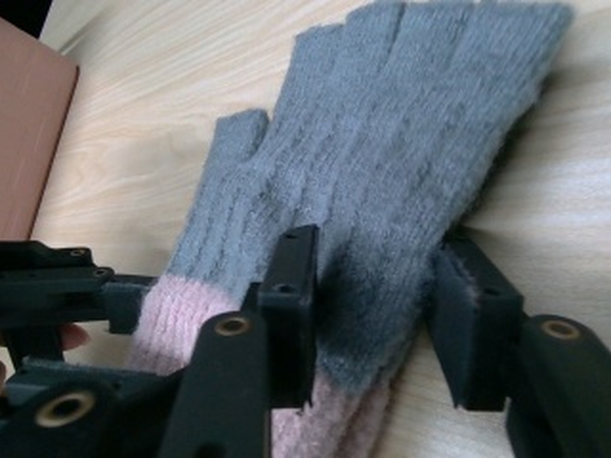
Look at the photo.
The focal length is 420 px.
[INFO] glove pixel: [403, 123]
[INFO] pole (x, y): not in view
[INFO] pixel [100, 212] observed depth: 28.3 cm
